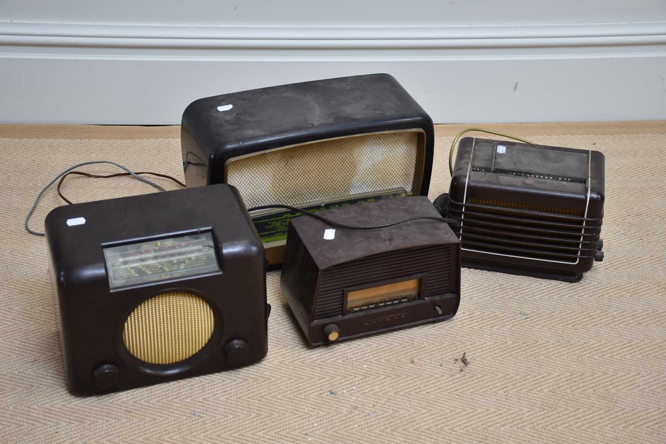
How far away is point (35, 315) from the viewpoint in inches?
55.7

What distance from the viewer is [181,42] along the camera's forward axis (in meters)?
1.92

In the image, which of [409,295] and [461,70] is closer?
[409,295]

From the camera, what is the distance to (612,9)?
1.97 meters

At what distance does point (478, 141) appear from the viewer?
62.5 inches

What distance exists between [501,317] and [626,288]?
285 mm

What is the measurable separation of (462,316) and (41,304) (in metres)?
0.81

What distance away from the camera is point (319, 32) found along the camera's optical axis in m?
1.95

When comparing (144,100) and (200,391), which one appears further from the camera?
(144,100)

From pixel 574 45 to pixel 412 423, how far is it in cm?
121

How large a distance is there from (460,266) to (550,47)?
35.7 inches

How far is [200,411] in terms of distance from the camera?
4.10 feet

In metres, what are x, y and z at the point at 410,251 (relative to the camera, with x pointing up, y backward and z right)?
(-0.05, -1.32, 0.13)

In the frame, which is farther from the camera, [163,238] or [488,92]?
[488,92]

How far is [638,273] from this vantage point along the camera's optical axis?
62.0 inches

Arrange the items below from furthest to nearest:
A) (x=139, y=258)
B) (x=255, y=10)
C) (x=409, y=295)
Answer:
(x=255, y=10), (x=409, y=295), (x=139, y=258)

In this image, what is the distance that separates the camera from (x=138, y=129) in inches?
79.4

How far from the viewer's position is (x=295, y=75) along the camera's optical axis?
79.3 inches

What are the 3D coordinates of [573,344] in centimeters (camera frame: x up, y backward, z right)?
(-23, -140, 45)

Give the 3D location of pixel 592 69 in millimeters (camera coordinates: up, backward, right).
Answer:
(414, -2051, 703)

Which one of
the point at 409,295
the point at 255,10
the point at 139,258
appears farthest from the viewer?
the point at 255,10

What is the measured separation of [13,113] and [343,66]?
88 cm

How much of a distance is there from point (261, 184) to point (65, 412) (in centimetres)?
52
